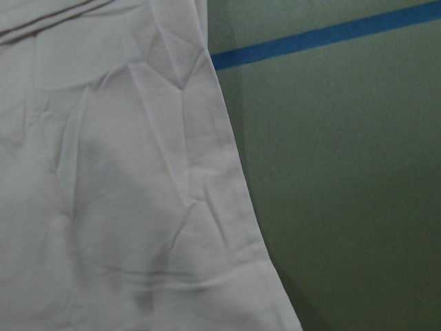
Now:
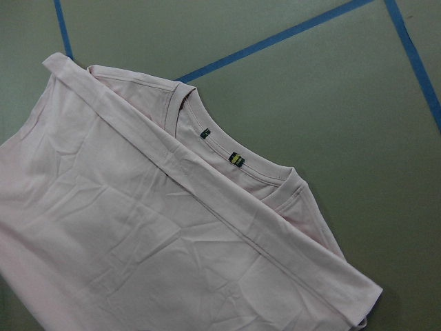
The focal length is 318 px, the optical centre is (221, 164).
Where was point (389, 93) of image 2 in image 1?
out of view
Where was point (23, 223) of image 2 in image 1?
out of view
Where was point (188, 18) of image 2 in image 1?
out of view
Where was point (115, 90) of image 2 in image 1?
out of view
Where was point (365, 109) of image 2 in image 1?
out of view
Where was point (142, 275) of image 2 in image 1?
out of view
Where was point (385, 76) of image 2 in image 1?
out of view
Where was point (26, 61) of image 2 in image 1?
out of view
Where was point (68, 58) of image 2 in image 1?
out of view
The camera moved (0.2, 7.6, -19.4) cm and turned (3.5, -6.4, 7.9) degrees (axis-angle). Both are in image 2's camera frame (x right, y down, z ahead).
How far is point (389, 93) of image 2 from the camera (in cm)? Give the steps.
In image 1: out of view, so can't triangulate
Estimated depth ≈ 32.7 cm
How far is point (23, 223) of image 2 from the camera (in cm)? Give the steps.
In image 1: out of view, so can't triangulate
Estimated depth ≈ 44.8 cm
